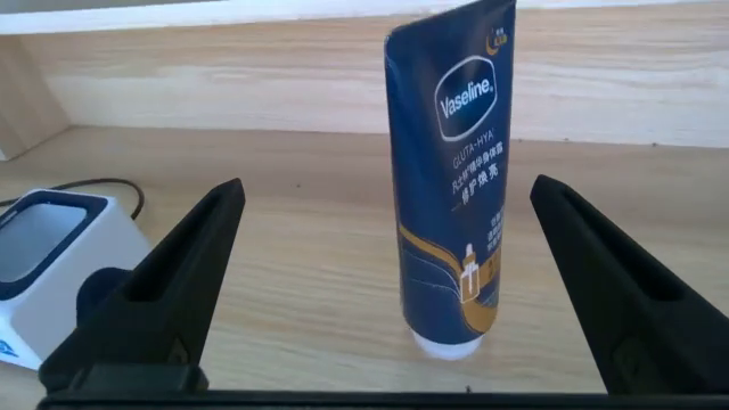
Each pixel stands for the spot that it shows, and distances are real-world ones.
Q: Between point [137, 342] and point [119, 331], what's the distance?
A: 0.2 inches
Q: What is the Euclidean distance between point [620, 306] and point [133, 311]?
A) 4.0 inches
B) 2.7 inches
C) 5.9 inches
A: A) 4.0 inches
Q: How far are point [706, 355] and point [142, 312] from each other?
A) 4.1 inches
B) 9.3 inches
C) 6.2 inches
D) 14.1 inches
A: A) 4.1 inches
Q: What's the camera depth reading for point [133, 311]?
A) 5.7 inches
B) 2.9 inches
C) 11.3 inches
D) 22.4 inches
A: B) 2.9 inches
